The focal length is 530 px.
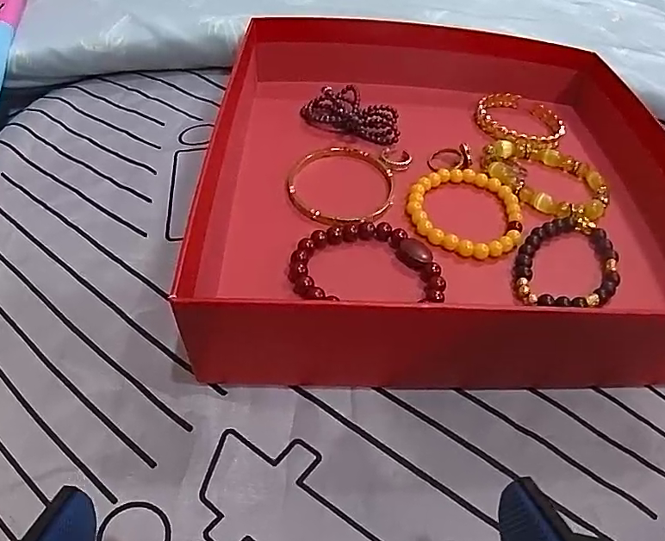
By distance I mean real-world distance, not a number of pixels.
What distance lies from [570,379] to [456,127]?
183 millimetres

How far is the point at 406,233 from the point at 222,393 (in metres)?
0.110

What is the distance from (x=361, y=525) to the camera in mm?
156

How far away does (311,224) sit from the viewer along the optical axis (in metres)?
0.250

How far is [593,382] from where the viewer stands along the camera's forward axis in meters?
0.190

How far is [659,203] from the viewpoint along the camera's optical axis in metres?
0.259

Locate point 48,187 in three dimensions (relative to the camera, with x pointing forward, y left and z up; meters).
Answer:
(0.268, 0.159, 0.051)

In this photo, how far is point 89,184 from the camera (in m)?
0.269

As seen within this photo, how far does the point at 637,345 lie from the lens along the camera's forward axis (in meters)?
0.171

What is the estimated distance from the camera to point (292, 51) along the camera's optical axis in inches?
12.97

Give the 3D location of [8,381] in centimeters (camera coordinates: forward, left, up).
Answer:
(18.2, 13.1, -4.2)

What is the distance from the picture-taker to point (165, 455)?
0.169 meters

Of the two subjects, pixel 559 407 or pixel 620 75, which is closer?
pixel 559 407

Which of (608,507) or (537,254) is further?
(537,254)

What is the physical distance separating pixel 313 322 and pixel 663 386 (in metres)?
0.159

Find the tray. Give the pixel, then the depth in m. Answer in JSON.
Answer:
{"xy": [474, 343], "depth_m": 0.167}

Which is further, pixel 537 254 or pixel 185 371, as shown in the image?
pixel 537 254

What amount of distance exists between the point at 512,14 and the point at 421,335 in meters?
0.362
